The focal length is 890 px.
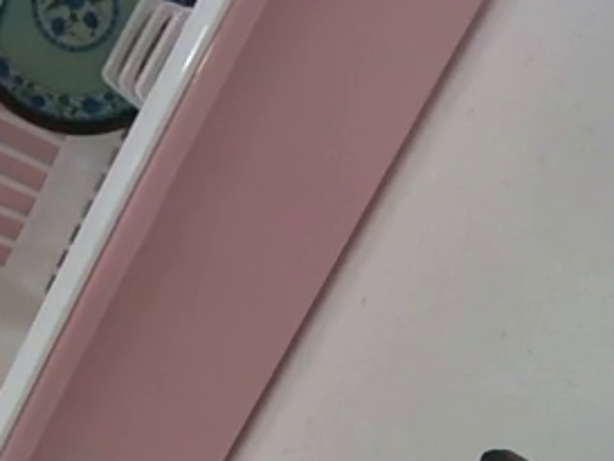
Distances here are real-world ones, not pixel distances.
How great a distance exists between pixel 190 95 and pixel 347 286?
0.147 meters

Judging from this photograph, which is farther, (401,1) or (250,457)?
(250,457)

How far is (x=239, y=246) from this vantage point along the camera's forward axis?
0.395 m

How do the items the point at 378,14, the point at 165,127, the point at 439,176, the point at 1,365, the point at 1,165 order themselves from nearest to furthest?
the point at 165,127 < the point at 378,14 < the point at 439,176 < the point at 1,365 < the point at 1,165

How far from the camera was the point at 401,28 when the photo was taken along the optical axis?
16.27 inches

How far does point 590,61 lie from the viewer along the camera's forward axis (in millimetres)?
401

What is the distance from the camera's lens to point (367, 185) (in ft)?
1.439

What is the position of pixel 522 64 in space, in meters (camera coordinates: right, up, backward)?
(0.097, 0.074, -0.425)

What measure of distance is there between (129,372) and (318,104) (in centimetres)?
14.1

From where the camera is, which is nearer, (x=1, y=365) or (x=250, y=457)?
(x=250, y=457)

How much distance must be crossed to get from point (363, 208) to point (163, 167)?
0.132m

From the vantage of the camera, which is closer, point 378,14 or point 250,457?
point 378,14

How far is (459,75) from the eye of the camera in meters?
0.449

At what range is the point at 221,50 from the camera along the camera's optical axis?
1.117 feet

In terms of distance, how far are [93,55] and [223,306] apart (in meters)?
0.242

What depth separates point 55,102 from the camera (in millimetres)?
569

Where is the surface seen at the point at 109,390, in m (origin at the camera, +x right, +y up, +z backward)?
(-0.085, -0.069, -0.374)

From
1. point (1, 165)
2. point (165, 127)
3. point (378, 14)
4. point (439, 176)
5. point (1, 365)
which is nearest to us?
point (165, 127)

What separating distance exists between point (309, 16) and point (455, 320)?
143 millimetres

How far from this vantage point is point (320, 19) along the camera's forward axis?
0.379 metres

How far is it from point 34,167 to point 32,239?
5.0 centimetres

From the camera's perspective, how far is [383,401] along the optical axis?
40.5 cm

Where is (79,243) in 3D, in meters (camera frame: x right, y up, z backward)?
(-0.088, -0.005, -0.343)
